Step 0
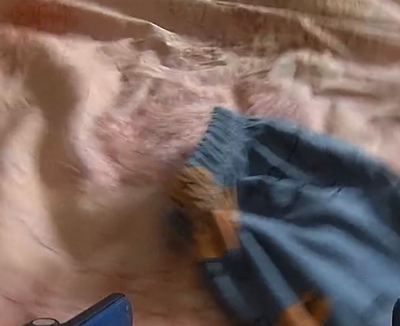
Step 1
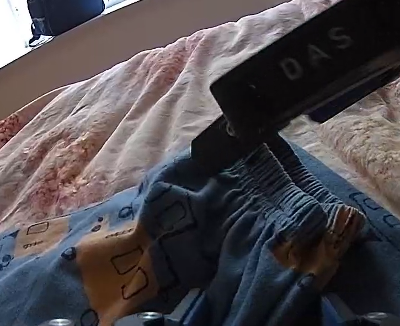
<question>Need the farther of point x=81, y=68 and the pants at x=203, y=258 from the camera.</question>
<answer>Point x=81, y=68</answer>
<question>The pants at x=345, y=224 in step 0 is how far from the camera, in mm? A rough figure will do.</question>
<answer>205mm</answer>
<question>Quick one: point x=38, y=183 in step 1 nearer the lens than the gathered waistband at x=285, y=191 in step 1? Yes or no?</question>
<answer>No</answer>
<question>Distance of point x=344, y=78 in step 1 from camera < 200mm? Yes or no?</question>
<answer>Yes</answer>
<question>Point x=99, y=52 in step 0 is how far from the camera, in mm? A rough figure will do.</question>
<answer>354mm</answer>
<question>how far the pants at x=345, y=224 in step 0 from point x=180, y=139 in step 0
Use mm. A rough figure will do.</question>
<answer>118mm</answer>
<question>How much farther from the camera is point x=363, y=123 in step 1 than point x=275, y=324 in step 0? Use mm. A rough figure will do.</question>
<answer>121mm</answer>
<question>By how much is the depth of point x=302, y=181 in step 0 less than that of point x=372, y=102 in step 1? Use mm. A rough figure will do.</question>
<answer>85mm</answer>
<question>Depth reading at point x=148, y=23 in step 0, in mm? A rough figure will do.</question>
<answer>393mm</answer>
